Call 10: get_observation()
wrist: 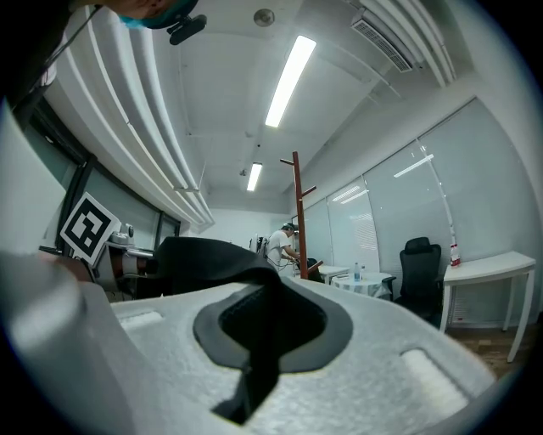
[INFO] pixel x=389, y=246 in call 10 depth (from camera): 1.49 metres
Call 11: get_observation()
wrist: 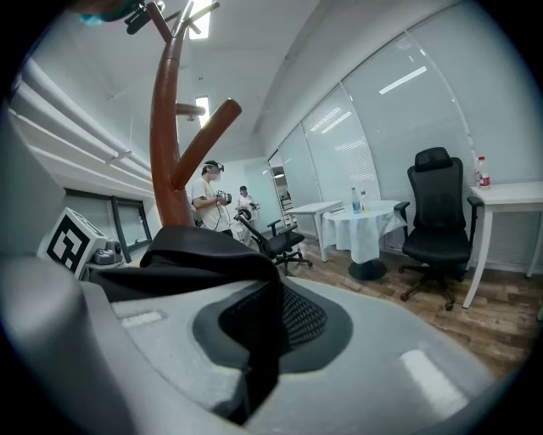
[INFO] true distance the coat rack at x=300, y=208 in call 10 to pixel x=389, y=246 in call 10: 1.85 metres
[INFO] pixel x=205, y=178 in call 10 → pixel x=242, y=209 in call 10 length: 1.63 metres
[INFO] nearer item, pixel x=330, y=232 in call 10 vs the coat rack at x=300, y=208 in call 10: the coat rack at x=300, y=208 in call 10
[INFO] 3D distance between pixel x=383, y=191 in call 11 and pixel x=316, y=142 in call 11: 1.37 metres
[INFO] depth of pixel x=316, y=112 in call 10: 1.90 metres
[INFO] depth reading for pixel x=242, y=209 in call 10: 4.46 metres
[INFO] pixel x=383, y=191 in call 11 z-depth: 1.26 metres
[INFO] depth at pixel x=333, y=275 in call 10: 1.92 metres
